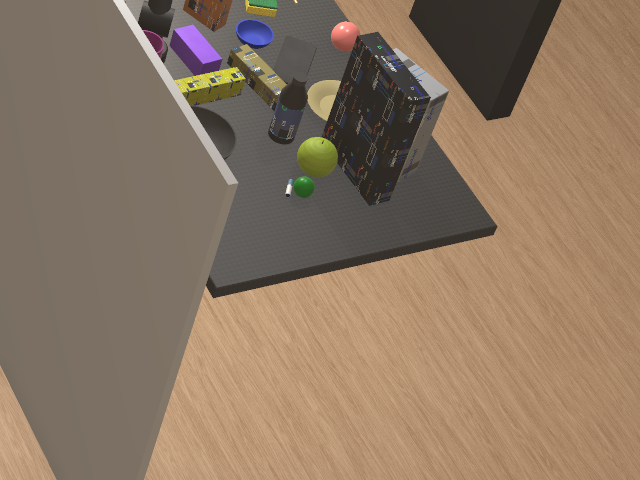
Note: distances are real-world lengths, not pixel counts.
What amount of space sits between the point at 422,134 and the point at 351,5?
2.080 metres

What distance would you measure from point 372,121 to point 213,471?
1109 mm

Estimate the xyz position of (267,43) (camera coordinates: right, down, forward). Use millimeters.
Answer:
(-112, -420, 3958)

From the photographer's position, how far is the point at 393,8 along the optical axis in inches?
227.71

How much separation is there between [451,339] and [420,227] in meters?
1.176

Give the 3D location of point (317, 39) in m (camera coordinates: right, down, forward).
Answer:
(-0.005, -0.439, 4.057)

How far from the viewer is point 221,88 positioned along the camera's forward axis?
380.9cm

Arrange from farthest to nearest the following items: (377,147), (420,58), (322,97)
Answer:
(420,58) → (322,97) → (377,147)

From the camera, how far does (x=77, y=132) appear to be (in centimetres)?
375.5

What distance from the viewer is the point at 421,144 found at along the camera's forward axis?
3.759 metres

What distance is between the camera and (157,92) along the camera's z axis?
3402 millimetres

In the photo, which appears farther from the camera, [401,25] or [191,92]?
[401,25]

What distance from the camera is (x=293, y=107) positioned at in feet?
12.203

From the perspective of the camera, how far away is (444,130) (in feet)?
17.843

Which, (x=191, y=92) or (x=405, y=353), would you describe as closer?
(x=191, y=92)

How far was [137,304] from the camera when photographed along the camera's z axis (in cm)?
365.6

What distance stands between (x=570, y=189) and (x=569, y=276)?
361 mm
